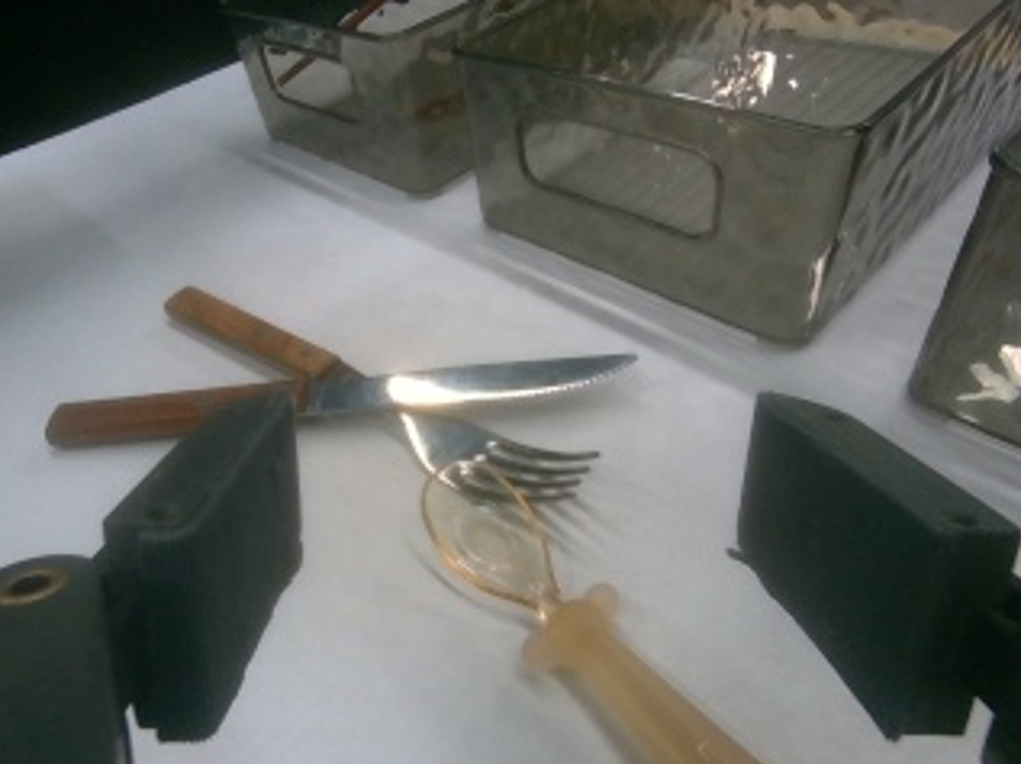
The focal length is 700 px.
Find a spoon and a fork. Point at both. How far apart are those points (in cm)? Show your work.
Spoon: pixel (487, 533), depth ≈ 19.9 cm
Fork: pixel (545, 472), depth ≈ 20.8 cm
Difference across the image ≈ 2.4 cm
Depth difference = 20.8 - 19.9 = 0.9 cm
Distance = √(difference across the image² + depth difference²) = √(2.4² + 0.9²) = 2.6 cm
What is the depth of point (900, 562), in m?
0.070
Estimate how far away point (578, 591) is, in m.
0.182
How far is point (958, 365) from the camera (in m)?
0.190
